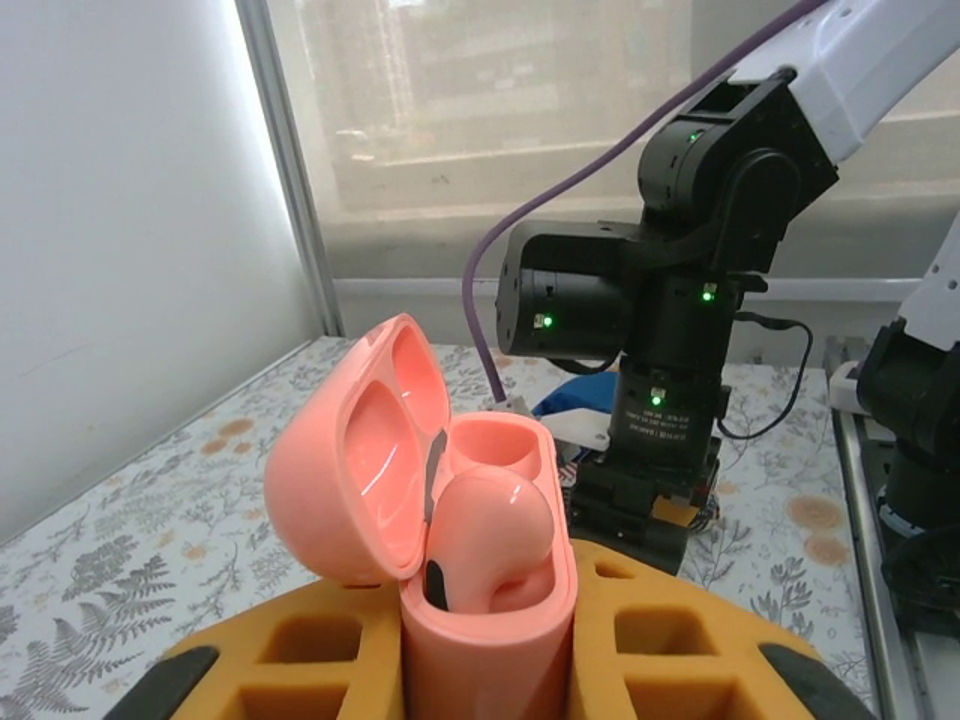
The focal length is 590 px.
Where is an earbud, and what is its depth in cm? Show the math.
Position in the image: (491, 528)
Edge pixels: (429, 528), (546, 556)
Size in pixels = sqrt((546 - 429)**2 + (556 - 528)**2) = 120 px
Real size ~ 1.5 cm
Depth = focal length * real size / size in pixels = 590 * 1.5 / 120 = 7.4 cm
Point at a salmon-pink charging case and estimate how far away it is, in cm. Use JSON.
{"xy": [512, 656], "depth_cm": 6.3}
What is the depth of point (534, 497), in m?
0.072
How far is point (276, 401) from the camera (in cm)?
75.9
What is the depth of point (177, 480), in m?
0.617
